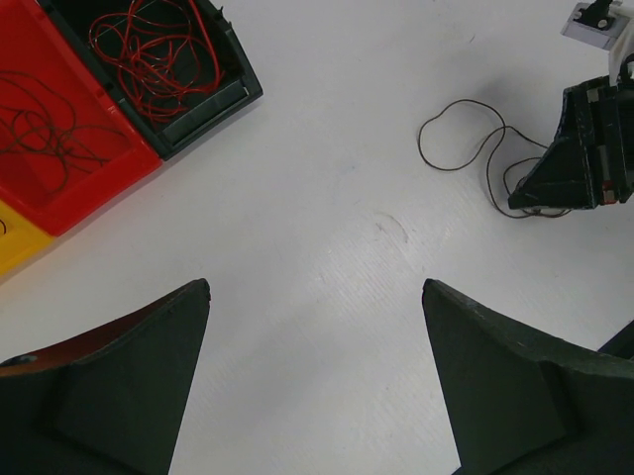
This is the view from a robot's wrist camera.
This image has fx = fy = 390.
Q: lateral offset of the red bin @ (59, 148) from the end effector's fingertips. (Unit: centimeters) Maybe 26.1 cm left.
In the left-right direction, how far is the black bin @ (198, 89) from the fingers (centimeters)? Close to 11.4 cm left.
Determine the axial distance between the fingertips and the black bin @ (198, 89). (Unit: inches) About 10.3 in, forward only.
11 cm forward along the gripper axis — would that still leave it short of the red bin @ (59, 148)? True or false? True.
